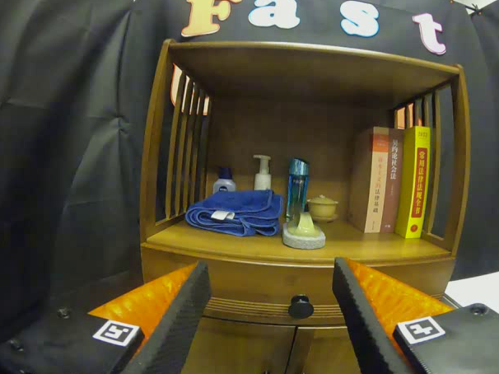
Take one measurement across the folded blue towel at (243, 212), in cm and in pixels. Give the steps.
Physical span ≈ 21.1 cm
Edges: (184, 212), (282, 212)
Span in the image = 282 − 184 = 98 px
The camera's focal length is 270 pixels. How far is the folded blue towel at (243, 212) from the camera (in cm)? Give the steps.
Distance = focal length × physical span ÷ span in the image = 270 × 21.1 ÷ 98 = 58.1 cm
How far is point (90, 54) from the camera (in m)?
0.920
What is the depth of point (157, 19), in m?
1.182
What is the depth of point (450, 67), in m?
0.431
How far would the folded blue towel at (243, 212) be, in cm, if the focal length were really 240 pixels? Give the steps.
Distance = focal length × physical span ÷ span in the image = 240 × 21.1 ÷ 98 = 51.7 cm
